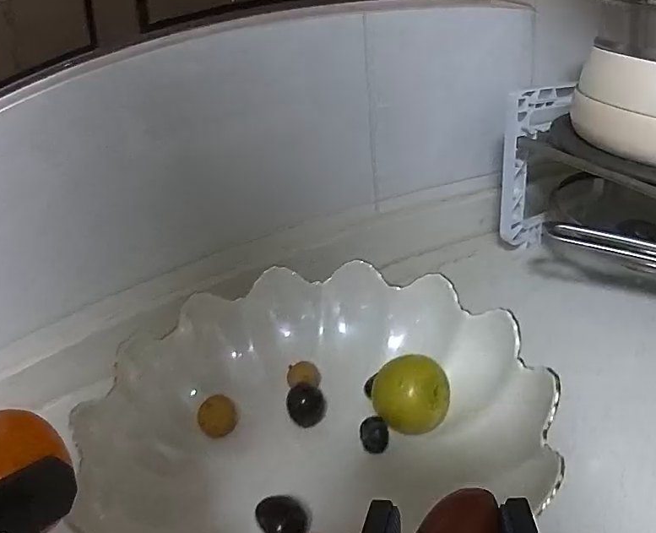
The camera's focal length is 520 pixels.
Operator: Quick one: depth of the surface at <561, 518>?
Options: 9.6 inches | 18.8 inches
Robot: 9.6 inches
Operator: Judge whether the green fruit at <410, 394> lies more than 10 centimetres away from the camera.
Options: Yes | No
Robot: Yes
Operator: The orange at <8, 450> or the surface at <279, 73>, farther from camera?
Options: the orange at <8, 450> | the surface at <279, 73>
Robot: the surface at <279, 73>
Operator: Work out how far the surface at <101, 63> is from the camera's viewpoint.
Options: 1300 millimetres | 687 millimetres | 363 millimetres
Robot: 363 millimetres
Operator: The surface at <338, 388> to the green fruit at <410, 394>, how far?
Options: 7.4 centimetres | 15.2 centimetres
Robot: 7.4 centimetres
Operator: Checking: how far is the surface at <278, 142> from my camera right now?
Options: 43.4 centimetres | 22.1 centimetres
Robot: 43.4 centimetres
